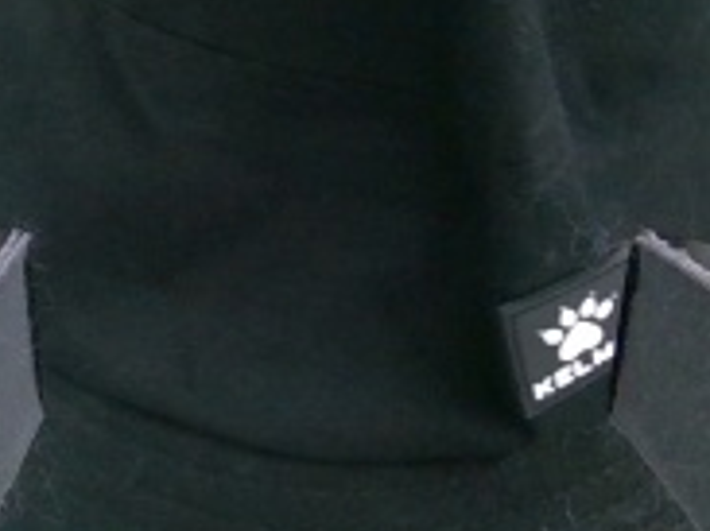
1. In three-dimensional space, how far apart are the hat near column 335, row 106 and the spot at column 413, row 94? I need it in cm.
1.5
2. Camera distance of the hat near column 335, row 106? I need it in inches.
6.4
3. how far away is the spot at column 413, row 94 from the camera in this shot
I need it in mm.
158
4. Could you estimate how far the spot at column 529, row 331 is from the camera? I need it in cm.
17.1
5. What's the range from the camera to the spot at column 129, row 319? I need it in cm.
18.7
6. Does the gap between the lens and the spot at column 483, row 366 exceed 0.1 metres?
Yes
